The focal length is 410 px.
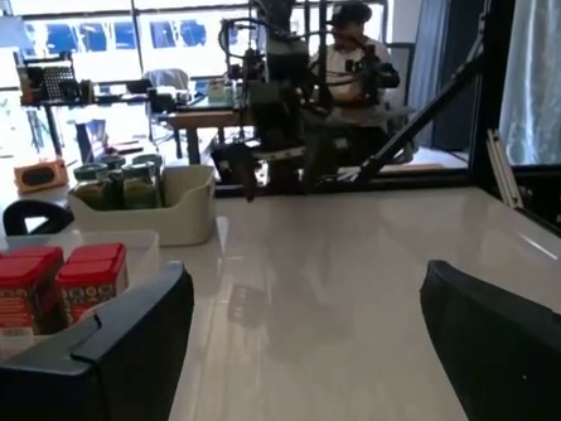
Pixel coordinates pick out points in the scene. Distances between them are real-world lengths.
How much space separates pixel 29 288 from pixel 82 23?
10.880 ft

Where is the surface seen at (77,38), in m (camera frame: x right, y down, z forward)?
(-1.532, -1.297, 3.011)

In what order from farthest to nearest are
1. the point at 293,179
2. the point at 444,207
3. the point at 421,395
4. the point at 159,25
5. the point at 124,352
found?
the point at 159,25
the point at 293,179
the point at 444,207
the point at 421,395
the point at 124,352

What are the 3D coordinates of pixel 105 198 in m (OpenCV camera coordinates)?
(-0.231, -0.016, 0.530)

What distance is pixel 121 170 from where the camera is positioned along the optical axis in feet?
1.76

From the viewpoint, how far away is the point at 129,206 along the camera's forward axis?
0.54 metres

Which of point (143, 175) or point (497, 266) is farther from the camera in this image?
point (143, 175)

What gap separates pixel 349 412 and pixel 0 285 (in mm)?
264

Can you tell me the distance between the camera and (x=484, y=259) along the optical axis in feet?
1.34

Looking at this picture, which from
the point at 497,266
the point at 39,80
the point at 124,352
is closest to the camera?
the point at 124,352

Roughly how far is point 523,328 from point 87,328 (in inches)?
2.91

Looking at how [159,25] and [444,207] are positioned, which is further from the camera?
[159,25]

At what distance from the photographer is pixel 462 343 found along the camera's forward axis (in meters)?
0.09

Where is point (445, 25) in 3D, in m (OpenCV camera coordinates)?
(1.160, -1.302, 2.897)

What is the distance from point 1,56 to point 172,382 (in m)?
3.63

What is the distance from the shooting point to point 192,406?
258 millimetres

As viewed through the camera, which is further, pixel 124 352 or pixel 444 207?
pixel 444 207

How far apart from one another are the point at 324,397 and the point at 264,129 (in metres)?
0.33

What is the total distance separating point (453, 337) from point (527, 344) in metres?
0.02

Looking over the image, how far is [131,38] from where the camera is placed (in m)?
3.04

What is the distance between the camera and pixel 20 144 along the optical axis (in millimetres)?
3055

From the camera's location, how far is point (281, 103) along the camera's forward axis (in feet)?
1.60

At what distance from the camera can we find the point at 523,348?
0.07 m
